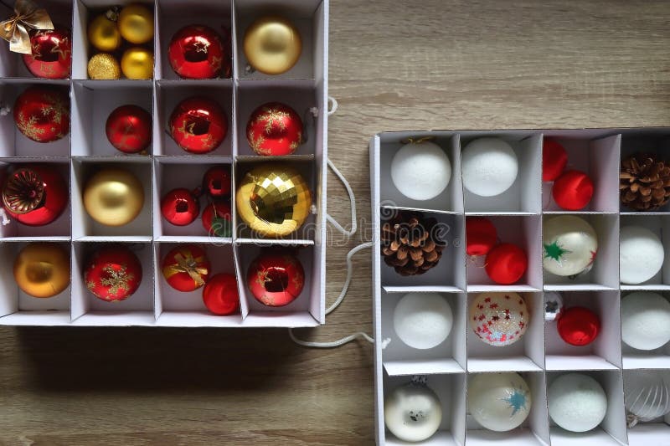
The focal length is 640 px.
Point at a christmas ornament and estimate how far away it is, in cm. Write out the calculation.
Pixel: (273, 200)
Endpoints: (237, 188), (309, 211)
Size in the image = √((309 - 237)² + (211 - 188)²) = 76 px
Physical size ≈ 7.4 cm
Depth = focal length · physical size / size in the image = 640 · 7.4 / 76 = 62.3 cm
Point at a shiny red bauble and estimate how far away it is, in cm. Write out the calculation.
Pixel: (113, 274)
Endpoints: (86, 284), (139, 262)
Size in the image = √((139 - 86)² + (284 - 262)²) = 57 px
Physical size ≈ 5.8 cm
Depth = focal length · physical size / size in the image = 640 · 5.8 / 57 = 65.1 cm
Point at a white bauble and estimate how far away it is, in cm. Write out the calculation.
Pixel: (423, 320)
Endpoints: (393, 320), (453, 319)
Size in the image = √((453 - 393)² + (320 - 319)²) = 60 px
Physical size ≈ 6.2 cm
Depth = focal length · physical size / size in the image = 640 · 6.2 / 60 = 66.1 cm
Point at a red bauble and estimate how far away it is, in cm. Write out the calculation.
Pixel: (198, 125)
Endpoints: (170, 118), (227, 132)
Size in the image = √((227 - 170)² + (132 - 118)²) = 59 px
Physical size ≈ 5.8 cm
Depth = focal length · physical size / size in the image = 640 · 5.8 / 59 = 62.9 cm
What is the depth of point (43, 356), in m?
0.70
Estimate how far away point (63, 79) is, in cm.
63.5
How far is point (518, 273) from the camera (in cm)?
66.7
